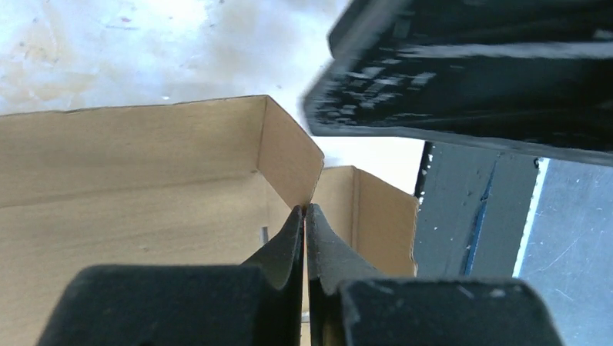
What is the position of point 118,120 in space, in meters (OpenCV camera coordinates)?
(-0.084, -0.024, 0.148)

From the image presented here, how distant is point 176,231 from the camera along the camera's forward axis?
0.170 m

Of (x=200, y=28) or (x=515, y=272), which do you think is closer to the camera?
(x=200, y=28)

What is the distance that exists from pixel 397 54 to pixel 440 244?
0.651ft

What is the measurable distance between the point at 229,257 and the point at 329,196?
6.7cm

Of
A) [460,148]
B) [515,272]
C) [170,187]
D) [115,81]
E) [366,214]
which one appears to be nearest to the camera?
[115,81]

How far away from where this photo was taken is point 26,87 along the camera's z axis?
13.3 centimetres

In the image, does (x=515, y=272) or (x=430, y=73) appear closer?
(x=430, y=73)

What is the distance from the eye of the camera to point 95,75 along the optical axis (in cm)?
14.1

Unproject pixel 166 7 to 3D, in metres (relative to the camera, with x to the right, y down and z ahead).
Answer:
(-0.063, -0.074, 0.147)

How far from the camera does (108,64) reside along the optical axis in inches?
5.60

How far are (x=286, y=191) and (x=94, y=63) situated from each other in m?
0.099

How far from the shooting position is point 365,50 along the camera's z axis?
80 mm

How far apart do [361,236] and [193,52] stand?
14.1cm

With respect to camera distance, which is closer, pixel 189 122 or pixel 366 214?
pixel 189 122

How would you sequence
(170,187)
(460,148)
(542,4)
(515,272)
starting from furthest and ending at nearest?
1. (515,272)
2. (460,148)
3. (170,187)
4. (542,4)

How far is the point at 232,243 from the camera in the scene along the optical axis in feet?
0.600

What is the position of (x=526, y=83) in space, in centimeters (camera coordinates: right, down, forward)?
(5.0, -2.0, 7.5)

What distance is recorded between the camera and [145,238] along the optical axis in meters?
0.165

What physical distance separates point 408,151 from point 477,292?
19.4cm

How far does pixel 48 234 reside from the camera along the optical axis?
0.487 ft

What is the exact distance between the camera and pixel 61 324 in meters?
0.030

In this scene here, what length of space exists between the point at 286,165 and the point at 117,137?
0.078 metres
